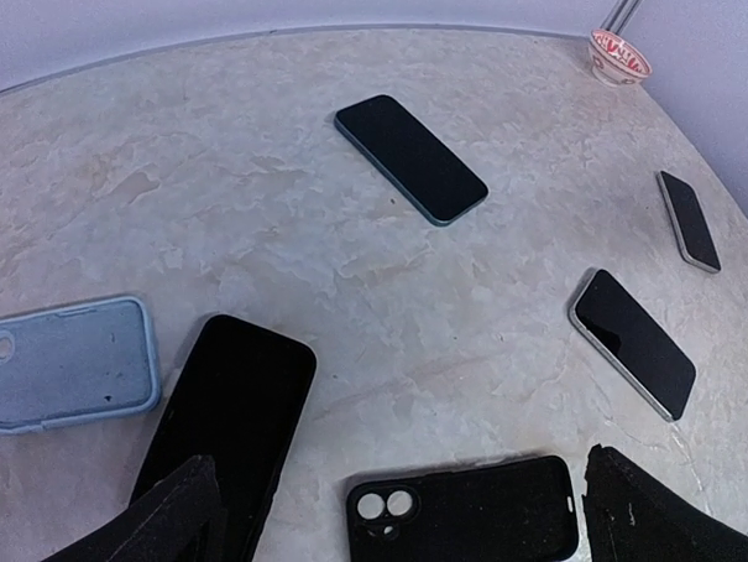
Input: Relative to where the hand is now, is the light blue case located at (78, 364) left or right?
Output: Left
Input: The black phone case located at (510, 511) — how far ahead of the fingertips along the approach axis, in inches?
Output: About 3.4 in
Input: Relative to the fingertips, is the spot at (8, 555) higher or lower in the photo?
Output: Lower
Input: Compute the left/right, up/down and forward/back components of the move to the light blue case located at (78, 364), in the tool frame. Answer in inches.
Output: Left: 8.0 in; down: 2.6 in; forward: 4.4 in
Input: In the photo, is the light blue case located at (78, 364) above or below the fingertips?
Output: Above
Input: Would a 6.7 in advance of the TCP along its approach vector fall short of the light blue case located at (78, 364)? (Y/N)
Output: N
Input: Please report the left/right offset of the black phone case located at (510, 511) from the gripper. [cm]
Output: Right: 7.2 cm
